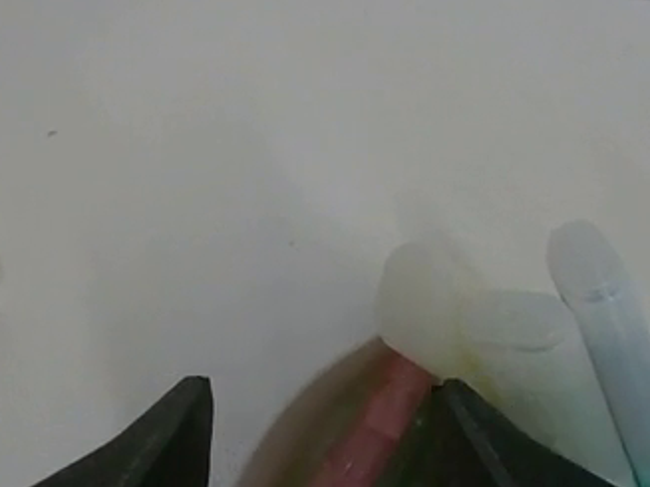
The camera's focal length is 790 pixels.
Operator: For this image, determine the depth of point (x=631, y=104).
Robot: About 318 millimeters
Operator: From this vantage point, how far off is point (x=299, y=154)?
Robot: About 323 millimeters
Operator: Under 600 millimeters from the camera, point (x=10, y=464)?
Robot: Yes
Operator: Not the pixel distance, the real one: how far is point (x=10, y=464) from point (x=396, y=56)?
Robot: About 224 millimeters
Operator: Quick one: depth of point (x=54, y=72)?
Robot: About 351 millimeters
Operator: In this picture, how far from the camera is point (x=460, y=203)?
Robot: About 308 millimeters
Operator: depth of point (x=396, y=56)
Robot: About 337 millimeters
